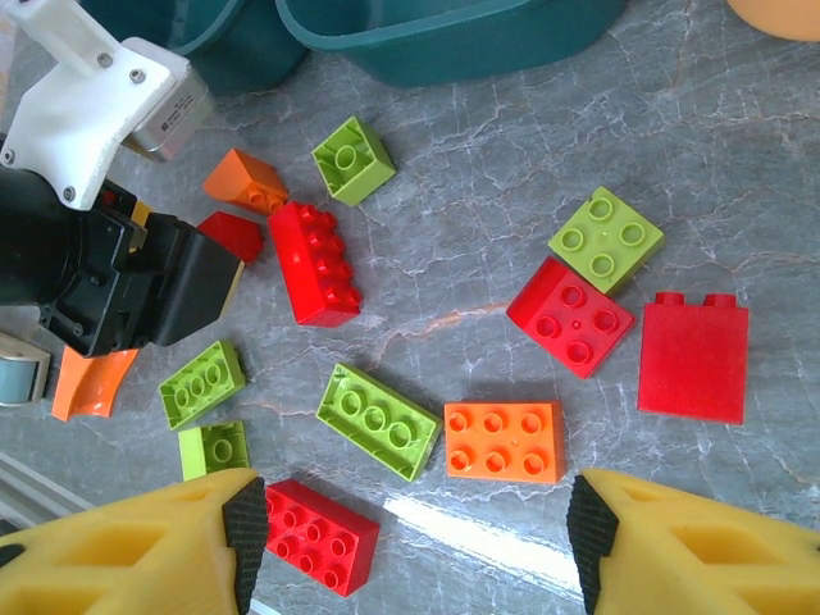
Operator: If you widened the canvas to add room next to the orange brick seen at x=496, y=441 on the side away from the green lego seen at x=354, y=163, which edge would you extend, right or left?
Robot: right
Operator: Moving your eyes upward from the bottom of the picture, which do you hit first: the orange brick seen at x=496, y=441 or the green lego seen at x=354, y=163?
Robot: the orange brick
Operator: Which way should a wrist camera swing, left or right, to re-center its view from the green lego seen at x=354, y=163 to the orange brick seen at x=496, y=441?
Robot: right
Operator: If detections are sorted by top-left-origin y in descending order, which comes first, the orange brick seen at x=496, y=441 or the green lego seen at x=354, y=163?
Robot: the orange brick
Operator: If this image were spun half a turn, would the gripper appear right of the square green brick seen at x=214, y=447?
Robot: no
